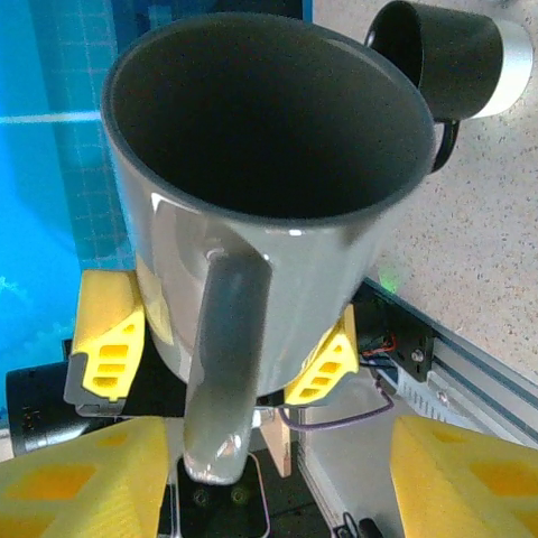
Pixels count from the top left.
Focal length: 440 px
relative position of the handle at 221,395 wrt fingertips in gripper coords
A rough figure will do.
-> left by 11 millimetres, up by 16 millimetres, back by 5 millimetres
